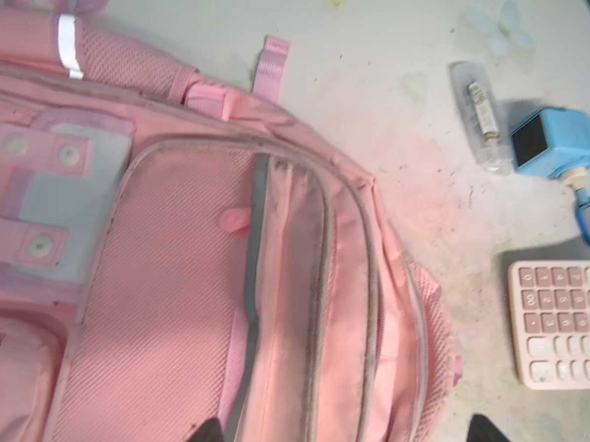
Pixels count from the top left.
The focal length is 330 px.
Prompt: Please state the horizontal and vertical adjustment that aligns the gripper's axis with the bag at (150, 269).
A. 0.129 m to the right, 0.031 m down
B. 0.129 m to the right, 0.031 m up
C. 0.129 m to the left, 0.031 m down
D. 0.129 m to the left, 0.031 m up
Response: C

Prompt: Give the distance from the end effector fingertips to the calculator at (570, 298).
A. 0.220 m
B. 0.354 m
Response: B

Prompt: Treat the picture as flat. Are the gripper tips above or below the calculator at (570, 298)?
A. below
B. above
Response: A

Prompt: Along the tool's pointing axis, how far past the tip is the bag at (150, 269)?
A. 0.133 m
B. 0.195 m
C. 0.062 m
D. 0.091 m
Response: A

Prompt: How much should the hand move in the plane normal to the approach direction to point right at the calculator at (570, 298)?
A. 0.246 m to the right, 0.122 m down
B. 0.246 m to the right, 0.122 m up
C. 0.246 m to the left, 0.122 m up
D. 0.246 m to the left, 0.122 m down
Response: A

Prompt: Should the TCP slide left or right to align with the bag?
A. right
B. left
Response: B

